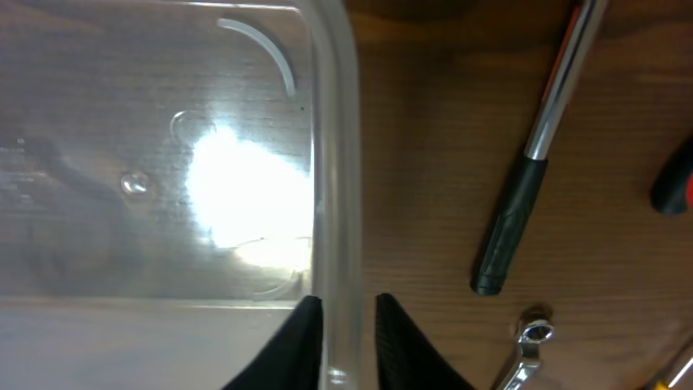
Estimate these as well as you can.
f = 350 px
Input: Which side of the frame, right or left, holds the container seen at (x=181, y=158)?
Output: left
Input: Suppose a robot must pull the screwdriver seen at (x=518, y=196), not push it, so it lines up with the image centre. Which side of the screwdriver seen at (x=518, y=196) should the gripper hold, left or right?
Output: left
